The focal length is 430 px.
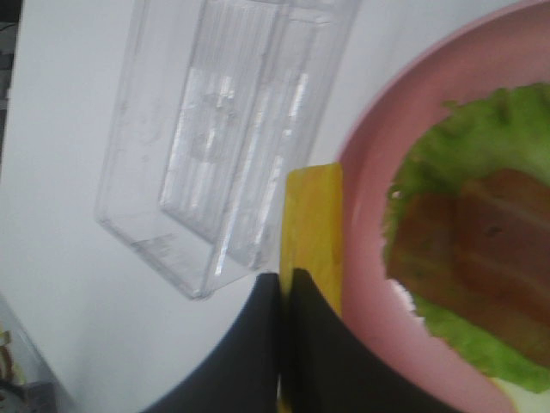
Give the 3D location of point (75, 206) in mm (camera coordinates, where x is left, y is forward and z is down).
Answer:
(212, 460, 18)

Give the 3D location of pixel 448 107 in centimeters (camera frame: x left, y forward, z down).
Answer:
(-7.8, 19.5, -3.7)

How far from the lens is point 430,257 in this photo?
18.5 cm

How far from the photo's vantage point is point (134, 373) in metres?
0.396

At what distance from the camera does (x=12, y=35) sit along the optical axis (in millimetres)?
2251

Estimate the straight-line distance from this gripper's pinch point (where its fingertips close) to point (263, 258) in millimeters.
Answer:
169

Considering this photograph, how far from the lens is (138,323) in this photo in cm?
39.0

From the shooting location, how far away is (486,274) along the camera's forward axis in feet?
0.563

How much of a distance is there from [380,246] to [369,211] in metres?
0.019

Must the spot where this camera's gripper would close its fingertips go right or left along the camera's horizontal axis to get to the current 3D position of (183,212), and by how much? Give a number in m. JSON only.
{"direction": "left", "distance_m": 0.073}

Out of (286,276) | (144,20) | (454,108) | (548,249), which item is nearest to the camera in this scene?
(286,276)

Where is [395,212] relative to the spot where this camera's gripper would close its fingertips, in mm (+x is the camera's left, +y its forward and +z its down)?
(-55, 78, -21)

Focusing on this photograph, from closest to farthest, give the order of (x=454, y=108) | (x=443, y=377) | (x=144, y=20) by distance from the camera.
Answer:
(x=454, y=108)
(x=443, y=377)
(x=144, y=20)

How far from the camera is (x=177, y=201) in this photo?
0.347 meters

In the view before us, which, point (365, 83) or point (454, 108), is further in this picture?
point (365, 83)

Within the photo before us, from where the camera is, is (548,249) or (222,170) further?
(222,170)

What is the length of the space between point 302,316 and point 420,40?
18.1 centimetres

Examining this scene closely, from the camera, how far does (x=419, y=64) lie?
0.191 meters

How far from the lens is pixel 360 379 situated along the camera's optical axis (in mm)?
69

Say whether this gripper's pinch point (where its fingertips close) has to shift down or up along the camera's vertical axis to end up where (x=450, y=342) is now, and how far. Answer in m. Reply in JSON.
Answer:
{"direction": "down", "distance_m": 0.034}

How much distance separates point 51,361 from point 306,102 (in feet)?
1.466

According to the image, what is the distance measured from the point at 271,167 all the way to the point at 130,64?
0.127m

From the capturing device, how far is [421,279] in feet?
0.619

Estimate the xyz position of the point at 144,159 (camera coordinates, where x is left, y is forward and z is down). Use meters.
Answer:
(0.106, 0.353, -0.025)

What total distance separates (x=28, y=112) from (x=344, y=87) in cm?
44.3

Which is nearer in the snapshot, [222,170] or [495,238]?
[495,238]
